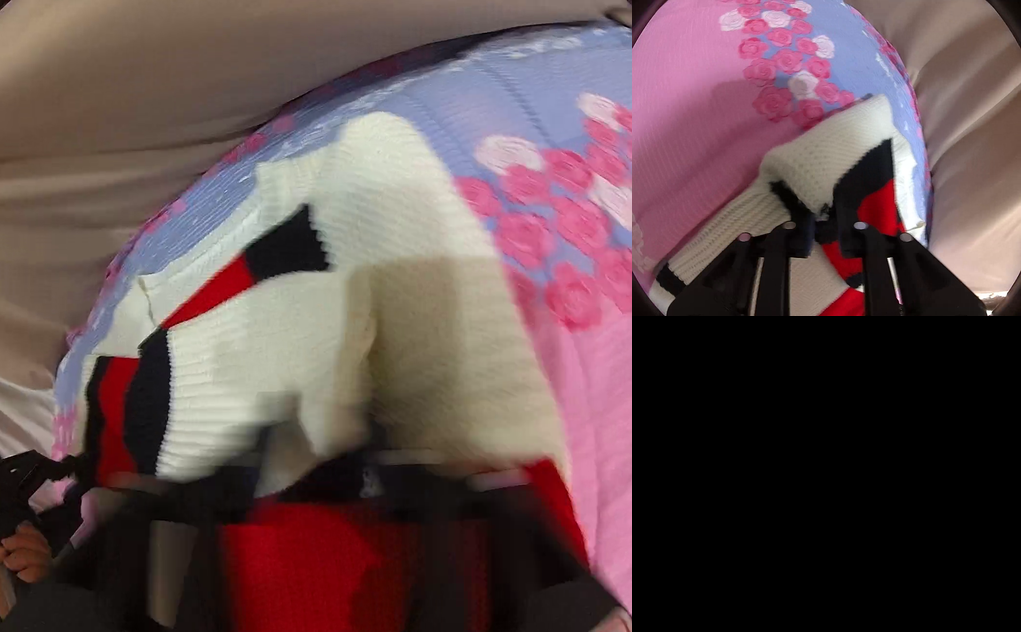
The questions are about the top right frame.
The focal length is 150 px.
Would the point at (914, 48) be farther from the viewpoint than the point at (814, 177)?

yes

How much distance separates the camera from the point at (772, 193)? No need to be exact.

I'd say 11cm.

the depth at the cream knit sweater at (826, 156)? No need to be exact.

Close to 11cm.

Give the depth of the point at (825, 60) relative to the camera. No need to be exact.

Depth: 17cm.

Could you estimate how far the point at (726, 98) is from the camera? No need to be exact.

Maybe 10cm.

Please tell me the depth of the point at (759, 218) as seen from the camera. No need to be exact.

Estimated at 10cm.

